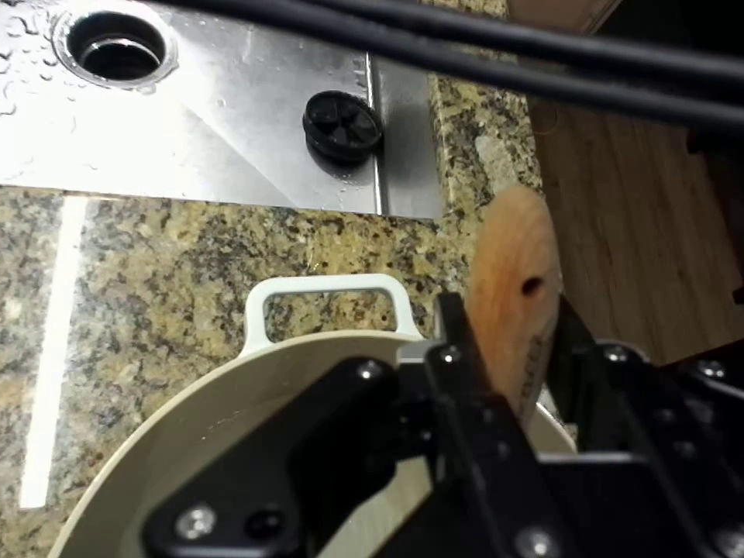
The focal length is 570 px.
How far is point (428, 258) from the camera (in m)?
0.419
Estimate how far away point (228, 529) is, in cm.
8.0
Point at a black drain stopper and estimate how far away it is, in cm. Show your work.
Position in the image: (341, 122)
Opposite edges: (305, 109), (378, 145)
Span in pixels = √((378 - 305)² + (145 - 109)²) = 81 px
True span ≈ 8.5 cm
Depth = focal length · true span / span in pixels = 570 · 8.5 / 81 = 59.8 cm
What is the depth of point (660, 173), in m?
1.828
